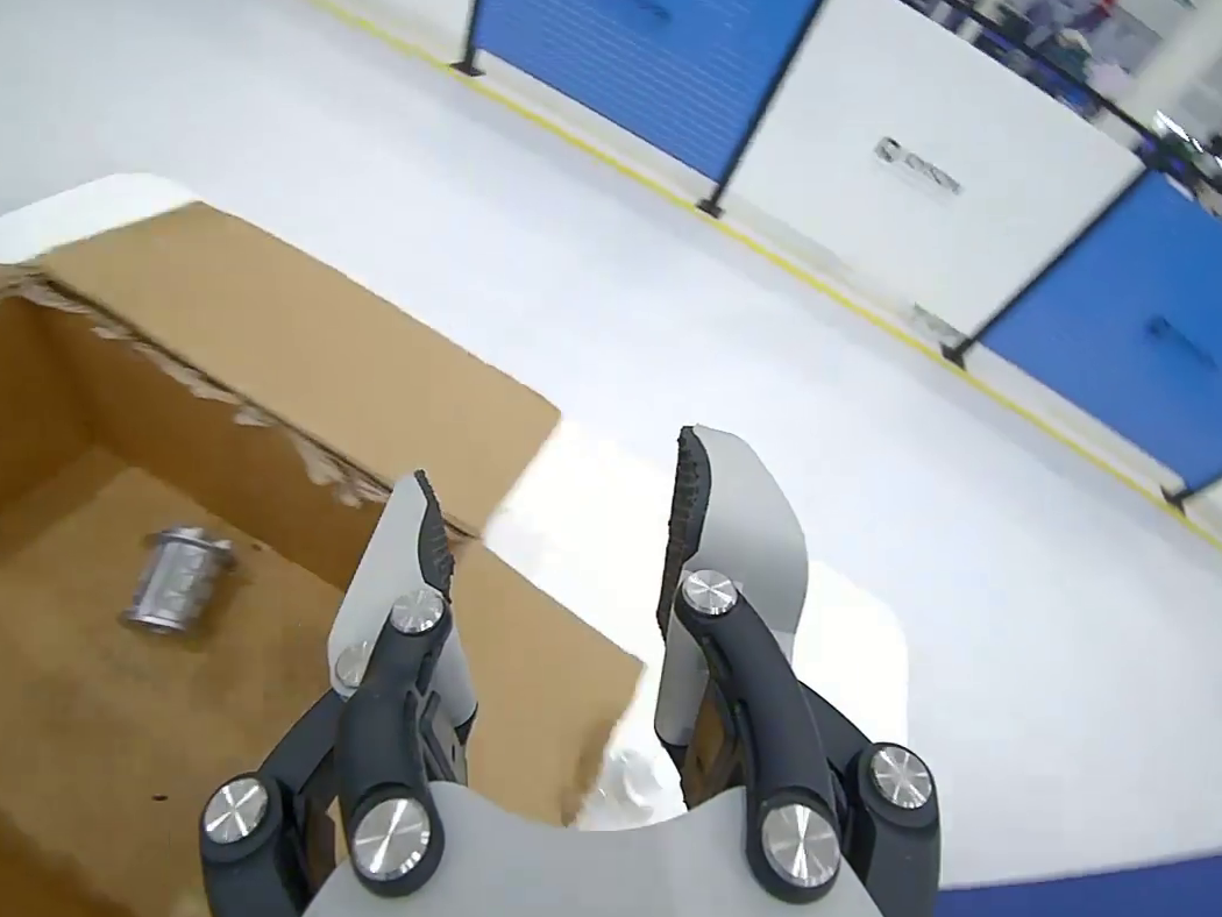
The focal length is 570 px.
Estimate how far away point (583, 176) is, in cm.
245.9
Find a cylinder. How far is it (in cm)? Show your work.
Position in the image: (178, 580)
Edges: (163, 632), (203, 528)
Span in the image = √((203 - 163)² + (632 - 528)²) = 111 px
Physical span ≈ 6.6 cm
Distance from the camera = focal length × physical span / span in the image = 570 × 6.6 / 111 = 33.9 cm
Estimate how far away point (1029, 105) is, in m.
2.077
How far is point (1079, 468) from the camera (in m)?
2.541
